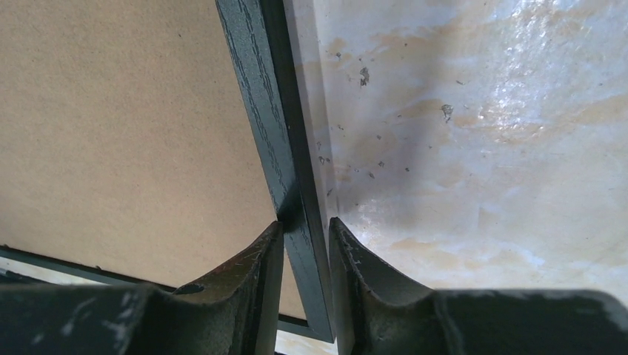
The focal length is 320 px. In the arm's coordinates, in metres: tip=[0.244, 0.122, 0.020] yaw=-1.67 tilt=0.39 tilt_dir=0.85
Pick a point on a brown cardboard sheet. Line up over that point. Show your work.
Brown cardboard sheet: at (136, 197)
Going straight down, the gripper lands at: (305, 223)
Offset right in the picture ≈ -0.111 m
Offset up in the picture ≈ -0.020 m, ignoring height (the point only appears above the landing spot because of the viewpoint)
Picture right, in the arm's axes = (cos(yaw), sin(yaw)) = (cos(-1.67), sin(-1.67)) = (-0.099, -0.995)
Picture up, in the arm's axes = (-sin(yaw), cos(yaw)) = (0.995, -0.099)
Move = offset right · picture right + offset up · picture up = -0.111 · (-0.099, -0.995) + (-0.020) · (0.995, -0.099) = (-0.009, 0.112) m
Goal = tip + move = (0.244, 0.122) + (-0.009, 0.112) = (0.235, 0.234) m
Length of the move = √((-0.009)² + 0.112²) = 0.112 m
Already lined up (within 0.02 m)? 0.112 ≥ 0.02, so no
